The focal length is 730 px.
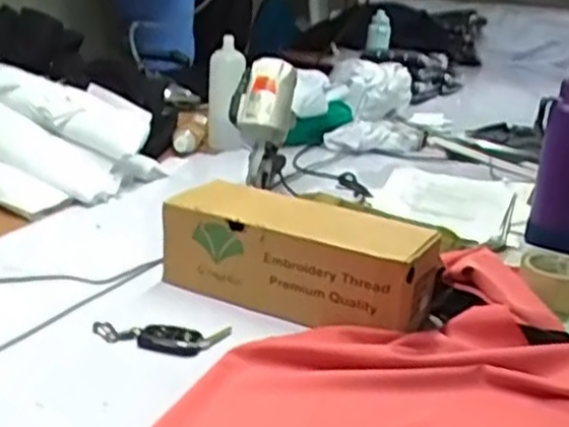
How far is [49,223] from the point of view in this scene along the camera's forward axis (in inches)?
45.51

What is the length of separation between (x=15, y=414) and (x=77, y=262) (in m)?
0.407

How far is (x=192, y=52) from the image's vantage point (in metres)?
2.674

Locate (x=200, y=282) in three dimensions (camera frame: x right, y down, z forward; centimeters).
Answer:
(-11.1, 9.1, 95.4)

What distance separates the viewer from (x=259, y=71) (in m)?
1.249

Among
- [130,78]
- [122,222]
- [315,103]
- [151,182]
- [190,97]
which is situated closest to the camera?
[122,222]

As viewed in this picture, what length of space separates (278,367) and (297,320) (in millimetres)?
137

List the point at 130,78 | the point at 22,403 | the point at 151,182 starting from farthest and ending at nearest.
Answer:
the point at 130,78
the point at 151,182
the point at 22,403

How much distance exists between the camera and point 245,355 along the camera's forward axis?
0.796 metres

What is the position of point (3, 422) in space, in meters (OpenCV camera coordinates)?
(-0.266, 0.198, 0.677)

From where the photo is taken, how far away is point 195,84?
2.099 metres

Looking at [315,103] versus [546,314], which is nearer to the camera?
[546,314]

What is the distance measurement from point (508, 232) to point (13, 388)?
0.869 metres

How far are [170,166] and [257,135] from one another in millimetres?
438

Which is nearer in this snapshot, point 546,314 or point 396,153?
point 546,314

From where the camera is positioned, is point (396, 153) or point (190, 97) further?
point (190, 97)

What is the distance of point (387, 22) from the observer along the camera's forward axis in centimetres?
272.5

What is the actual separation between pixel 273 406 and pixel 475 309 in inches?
12.15

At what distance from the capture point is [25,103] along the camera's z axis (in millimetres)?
1298

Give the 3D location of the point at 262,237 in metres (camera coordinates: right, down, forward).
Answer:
(-0.027, 0.029, 0.893)

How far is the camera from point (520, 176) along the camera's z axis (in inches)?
60.75

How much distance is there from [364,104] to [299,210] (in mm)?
1146

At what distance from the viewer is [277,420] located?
26.74 inches
